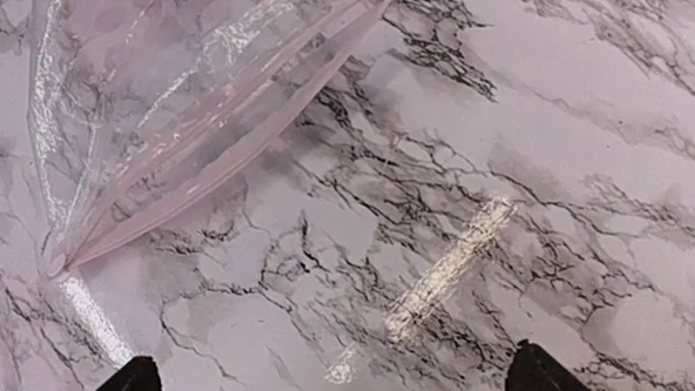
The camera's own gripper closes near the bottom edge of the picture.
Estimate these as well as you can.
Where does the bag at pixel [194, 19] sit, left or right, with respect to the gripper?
Left
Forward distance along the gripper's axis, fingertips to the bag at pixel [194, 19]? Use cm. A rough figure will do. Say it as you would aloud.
Twenty-seven centimetres
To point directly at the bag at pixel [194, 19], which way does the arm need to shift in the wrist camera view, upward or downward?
Up
